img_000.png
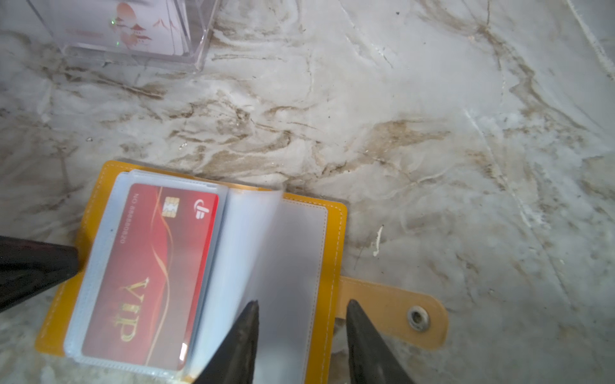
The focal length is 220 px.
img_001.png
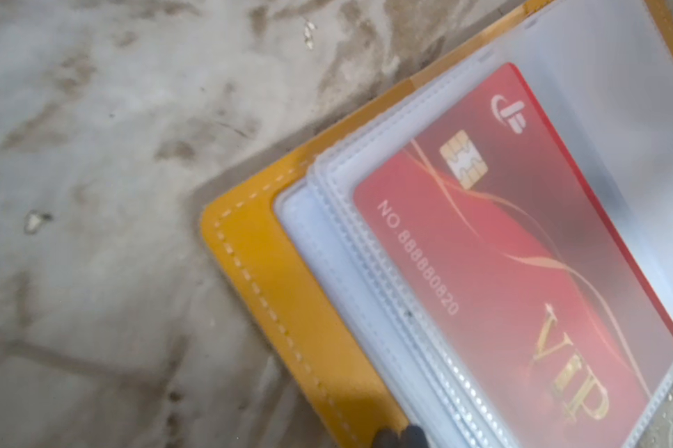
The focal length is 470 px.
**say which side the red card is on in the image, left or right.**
Right.

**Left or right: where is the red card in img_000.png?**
Left.

